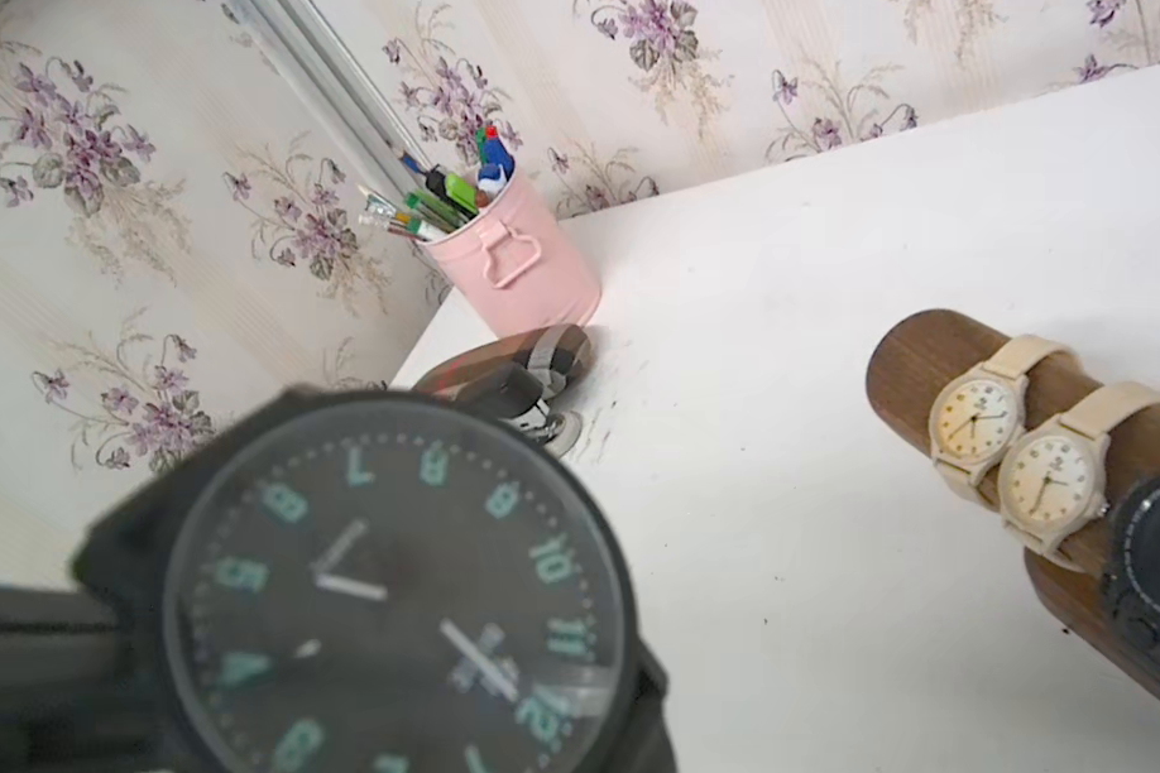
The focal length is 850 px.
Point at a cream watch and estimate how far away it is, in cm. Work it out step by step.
Pixel: (981, 406)
Edges: (938, 474), (1028, 336)
Size in pixels = sqrt((1028 - 938)**2 + (474 - 336)**2) = 165 px
Physical size ~ 5.6 cm
Depth = focal length * physical size / size in pixels = 850 * 5.6 / 165 = 28.8 cm
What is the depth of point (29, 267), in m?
0.616
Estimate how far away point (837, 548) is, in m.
0.403
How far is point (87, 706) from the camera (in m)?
0.074
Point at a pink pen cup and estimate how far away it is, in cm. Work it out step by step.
Pixel: (508, 259)
Edges: (473, 307), (567, 236)
Size in pixels = sqrt((567 - 473)**2 + (307 - 236)**2) = 118 px
Physical size ~ 8.4 cm
Depth = focal length * physical size / size in pixels = 850 * 8.4 / 118 = 60.5 cm
